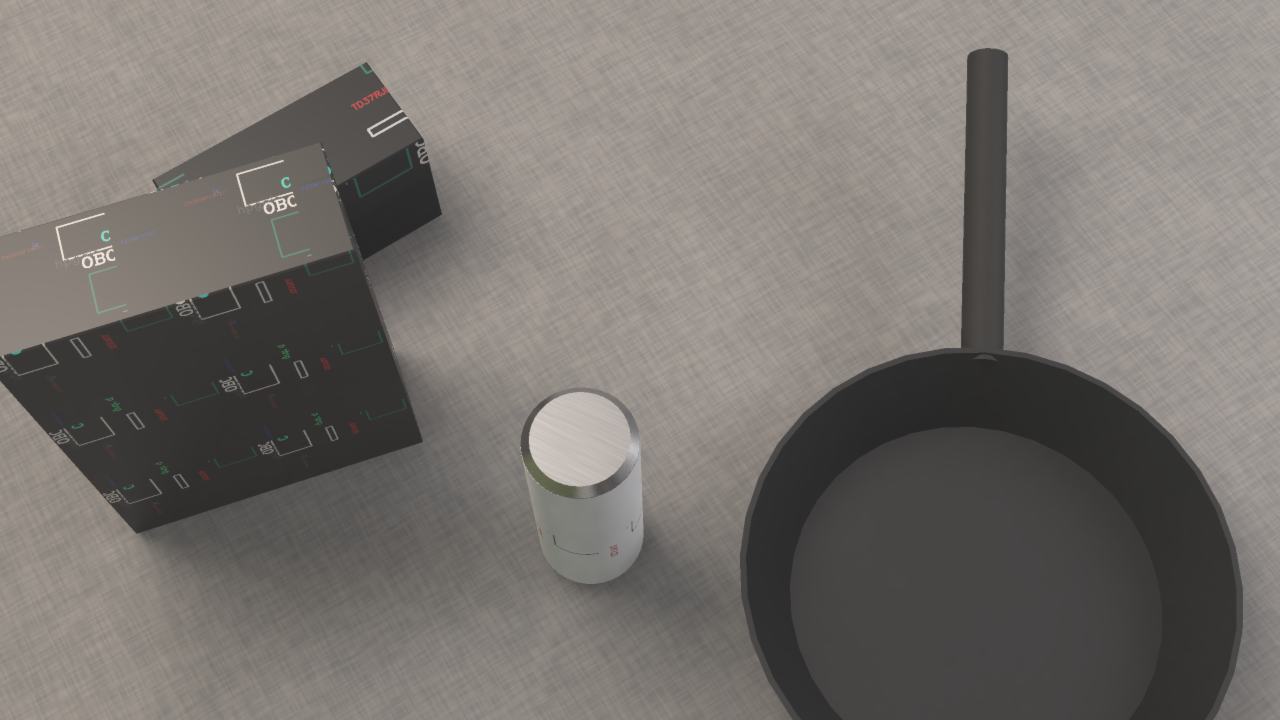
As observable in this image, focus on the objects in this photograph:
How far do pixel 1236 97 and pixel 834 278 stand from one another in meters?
0.266

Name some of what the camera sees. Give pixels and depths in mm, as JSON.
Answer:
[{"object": "can", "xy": [585, 483], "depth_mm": 718}]

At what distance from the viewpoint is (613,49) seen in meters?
0.977

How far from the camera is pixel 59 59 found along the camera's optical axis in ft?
3.213

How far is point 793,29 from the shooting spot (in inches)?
38.62

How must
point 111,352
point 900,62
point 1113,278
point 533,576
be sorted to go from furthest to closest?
point 900,62
point 1113,278
point 533,576
point 111,352

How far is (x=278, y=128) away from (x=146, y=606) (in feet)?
0.836

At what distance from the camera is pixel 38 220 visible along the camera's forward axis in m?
0.933

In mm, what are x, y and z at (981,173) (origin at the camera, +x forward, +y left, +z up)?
(866, -179, 98)

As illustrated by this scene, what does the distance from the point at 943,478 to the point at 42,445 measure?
0.475m

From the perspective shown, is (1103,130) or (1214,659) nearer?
(1214,659)

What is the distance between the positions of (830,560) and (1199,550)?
0.592 feet

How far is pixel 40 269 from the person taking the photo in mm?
679

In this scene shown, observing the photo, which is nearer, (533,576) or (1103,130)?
(533,576)

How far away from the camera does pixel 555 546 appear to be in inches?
31.28

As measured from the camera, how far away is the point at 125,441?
76.0cm

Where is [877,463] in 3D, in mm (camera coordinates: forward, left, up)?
(859, -124, -54)

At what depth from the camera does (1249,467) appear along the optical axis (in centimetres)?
86.0
